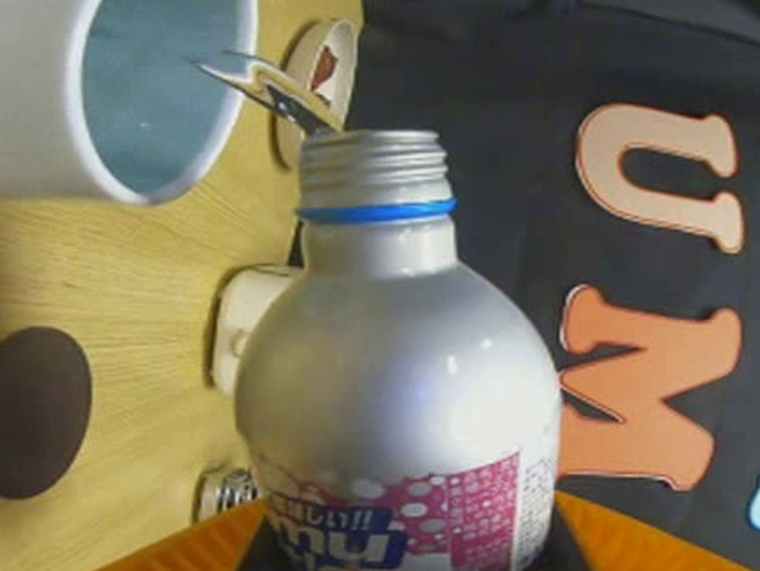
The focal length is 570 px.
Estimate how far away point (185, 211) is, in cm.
34.9
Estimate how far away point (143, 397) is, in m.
0.34
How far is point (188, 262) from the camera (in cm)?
37.8
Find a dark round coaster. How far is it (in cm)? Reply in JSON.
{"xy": [23, 406], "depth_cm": 20.6}
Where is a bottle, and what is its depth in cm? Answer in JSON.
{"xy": [397, 376], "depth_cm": 9.4}
